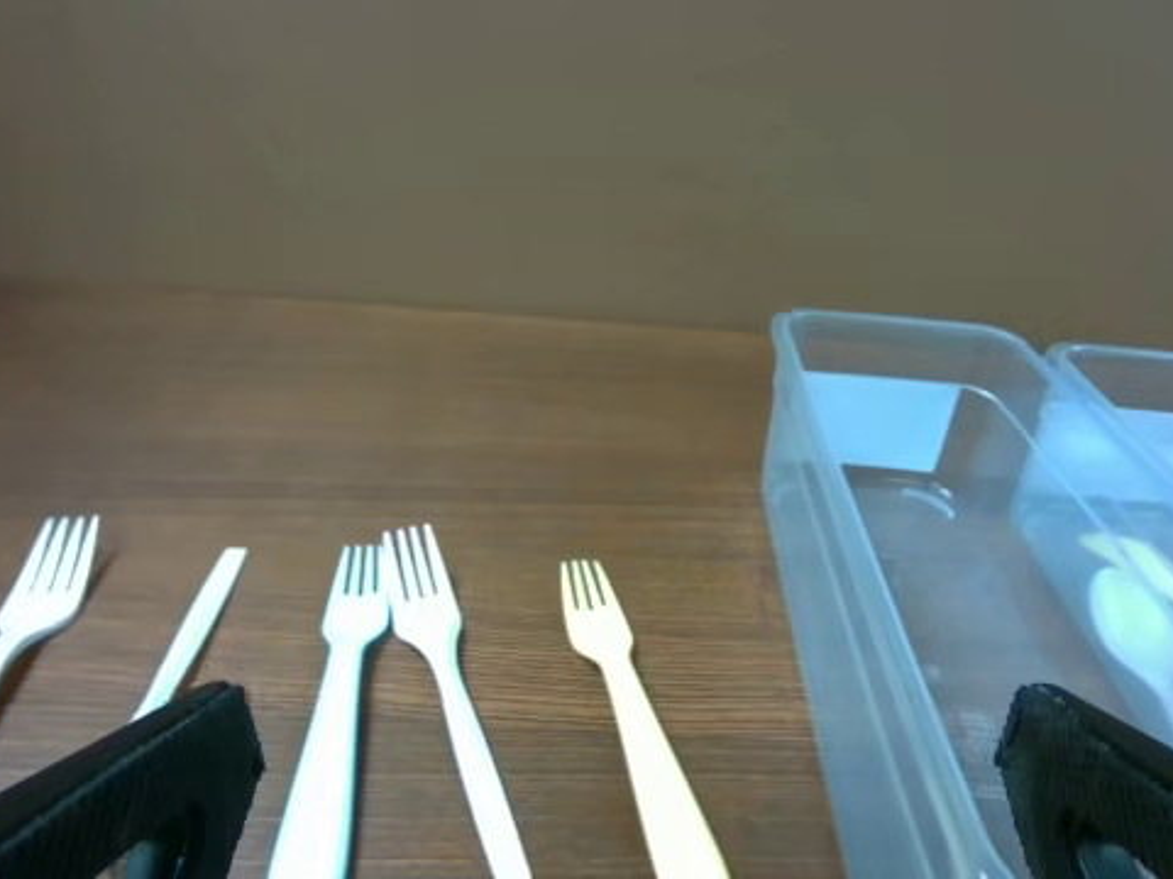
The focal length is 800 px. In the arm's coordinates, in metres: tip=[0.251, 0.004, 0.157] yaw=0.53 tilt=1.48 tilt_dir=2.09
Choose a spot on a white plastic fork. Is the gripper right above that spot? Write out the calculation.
White plastic fork: at (40, 606)
Spot straight below the gripper: below the image
Error right in the image ≈ -0.229 m
Error up in the image ≈ 0.175 m
Image right, in the arm's axes = (cos(yaw), sin(yaw)) = (cos(0.53), sin(0.53)) = (0.863, 0.506)
Image up, in the arm's axes = (-sin(yaw), cos(yaw)) = (-0.506, 0.863)
Move = error right × image right + error up × image up = -0.229 × (0.863, 0.506) + 0.175 × (-0.506, 0.863) = (-0.286, 0.035) m
Goal = tip + move = (0.251, 0.004) + (-0.286, 0.035) = (-0.035, 0.039) m
Distance to move = √((-0.286)² + 0.035²) = 0.288 m
Lined up (within 0.02 m)? 0.288 ≥ 0.02, so no
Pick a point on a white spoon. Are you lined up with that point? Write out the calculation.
White spoon: at (1132, 618)
Spot straight below the gripper: below the image
Error right in the image ≈ 0.226 m
Error up in the image ≈ 0.184 m
Image right, in the arm's axes = (cos(yaw), sin(yaw)) = (cos(0.53), sin(0.53)) = (0.863, 0.506)
Image up, in the arm's axes = (-sin(yaw), cos(yaw)) = (-0.506, 0.863)
Move = error right × image right + error up × image up = 0.226 × (0.863, 0.506) + 0.184 × (-0.506, 0.863) = (0.102, 0.273) m
Goal = tip + move = (0.251, 0.004) + (0.102, 0.273) = (0.353, 0.277) m
Distance to move = √(0.102² + 0.273²) = 0.291 m
Lined up (within 0.02 m)? 0.291 ≥ 0.02, so no
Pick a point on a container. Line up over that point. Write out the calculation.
Container: at (986, 523)
Spot straight below the gripper: below the image
Error right in the image ≈ 0.206 m
Error up in the image ≈ 0.281 m
Image right, in the arm's axes = (cos(yaw), sin(yaw)) = (cos(0.53), sin(0.53)) = (0.863, 0.506)
Image up, in the arm's axes = (-sin(yaw), cos(yaw)) = (-0.506, 0.863)
Move = error right × image right + error up × image up = 0.206 × (0.863, 0.506) + 0.281 × (-0.506, 0.863) = (0.036, 0.347) m
Goal = tip + move = (0.251, 0.004) + (0.036, 0.347) = (0.287, 0.351) m
Distance to move = √(0.036² + 0.347²) = 0.349 m
Lined up already (within 0.02 m)? 0.349 ≥ 0.02, so no
